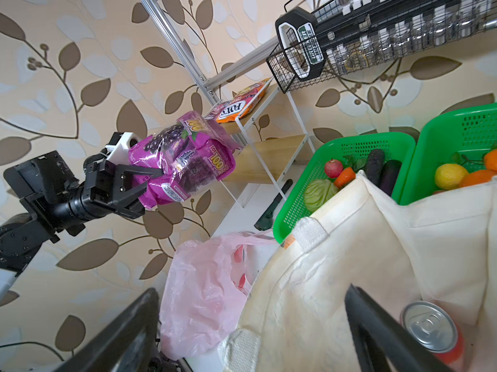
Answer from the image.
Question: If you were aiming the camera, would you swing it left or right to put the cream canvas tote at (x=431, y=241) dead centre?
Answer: right

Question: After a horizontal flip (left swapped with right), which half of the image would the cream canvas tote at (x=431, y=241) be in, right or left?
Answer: left

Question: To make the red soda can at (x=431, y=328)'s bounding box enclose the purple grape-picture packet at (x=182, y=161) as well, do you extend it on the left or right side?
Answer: left

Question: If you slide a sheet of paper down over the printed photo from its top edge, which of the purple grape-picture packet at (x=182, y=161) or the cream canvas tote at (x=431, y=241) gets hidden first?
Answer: the purple grape-picture packet

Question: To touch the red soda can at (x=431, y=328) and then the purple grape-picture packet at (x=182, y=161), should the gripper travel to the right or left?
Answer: left

